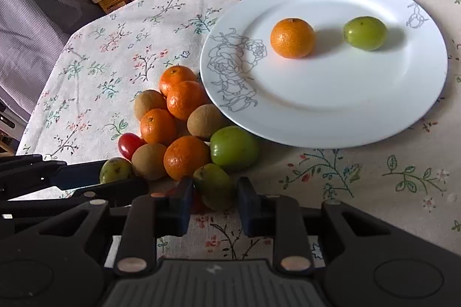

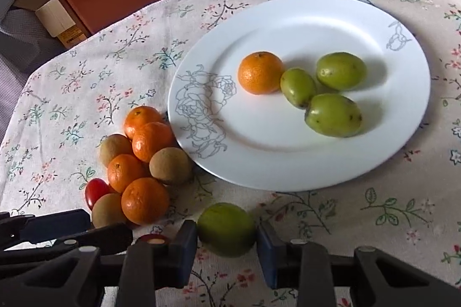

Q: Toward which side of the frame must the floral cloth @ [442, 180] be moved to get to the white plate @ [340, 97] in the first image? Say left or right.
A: left
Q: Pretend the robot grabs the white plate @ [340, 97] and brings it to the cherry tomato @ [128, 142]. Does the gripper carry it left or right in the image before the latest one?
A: left
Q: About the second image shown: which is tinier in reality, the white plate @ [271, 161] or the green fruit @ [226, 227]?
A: the green fruit
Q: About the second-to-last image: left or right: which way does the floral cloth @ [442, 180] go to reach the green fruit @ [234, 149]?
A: left
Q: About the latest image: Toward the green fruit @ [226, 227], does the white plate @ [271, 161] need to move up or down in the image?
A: down
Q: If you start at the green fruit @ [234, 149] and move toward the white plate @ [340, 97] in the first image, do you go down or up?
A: up
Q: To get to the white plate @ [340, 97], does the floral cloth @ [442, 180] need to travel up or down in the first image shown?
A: up
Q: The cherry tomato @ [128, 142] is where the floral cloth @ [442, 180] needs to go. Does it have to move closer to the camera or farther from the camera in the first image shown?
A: farther
